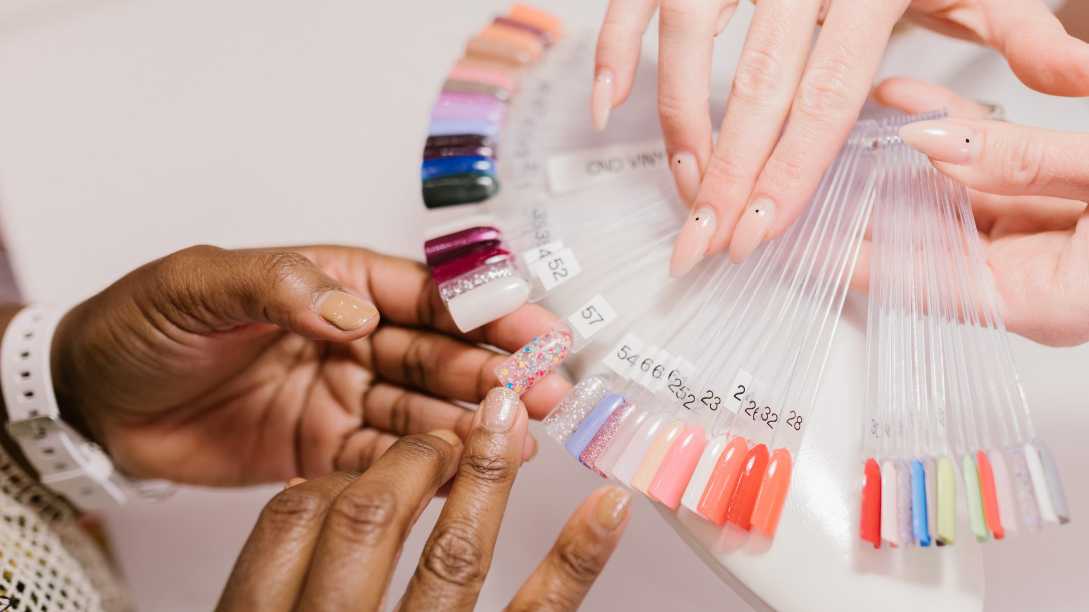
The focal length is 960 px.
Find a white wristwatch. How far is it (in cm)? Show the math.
Pixel: (45, 419)
Edges: (12, 321), (91, 509)
Size in pixels = √((91 − 12)² + (509 − 321)²) = 204 px
Actual size ≈ 5.8 cm
Distance = focal length × actual size ÷ size in pixels = 960 × 5.8 ÷ 204 = 27.3 cm
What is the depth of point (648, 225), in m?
0.275
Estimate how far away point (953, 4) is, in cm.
29.6
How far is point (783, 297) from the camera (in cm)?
25.5
